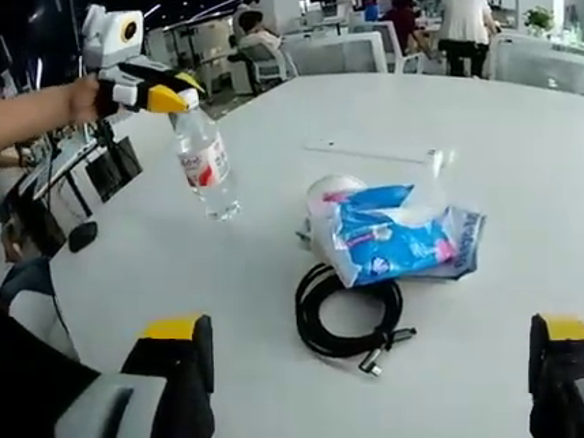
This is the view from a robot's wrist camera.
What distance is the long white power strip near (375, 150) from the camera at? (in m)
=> ~0.520 meters.
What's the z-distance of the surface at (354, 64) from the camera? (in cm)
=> ~104.0 centimeters.
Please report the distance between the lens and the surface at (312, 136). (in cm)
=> ~63.3 centimeters.
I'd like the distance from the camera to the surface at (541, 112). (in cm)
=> ~49.5 centimeters.
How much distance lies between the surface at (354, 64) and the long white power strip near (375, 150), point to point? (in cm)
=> ~72.5 centimeters.
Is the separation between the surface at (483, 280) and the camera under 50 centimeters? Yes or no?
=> Yes.
